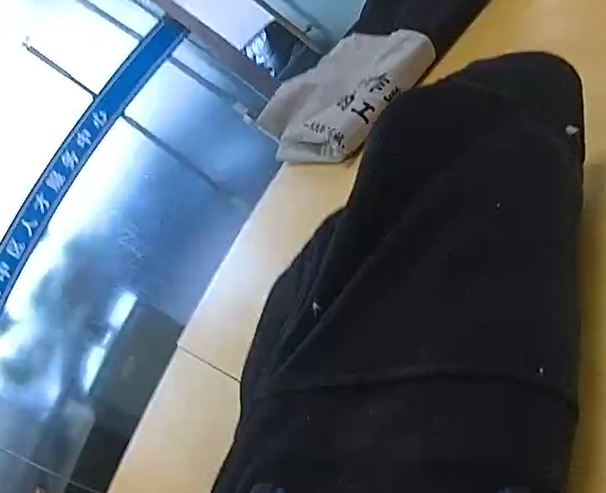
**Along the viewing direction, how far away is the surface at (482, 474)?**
Approximately 18.4 cm.

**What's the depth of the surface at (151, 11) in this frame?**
Approximately 173.0 cm.

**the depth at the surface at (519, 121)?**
Approximately 28.2 cm.

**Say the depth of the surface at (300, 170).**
Approximately 86.6 cm.

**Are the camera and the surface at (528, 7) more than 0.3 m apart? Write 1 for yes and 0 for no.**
1

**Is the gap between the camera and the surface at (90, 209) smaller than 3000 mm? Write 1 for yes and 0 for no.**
1

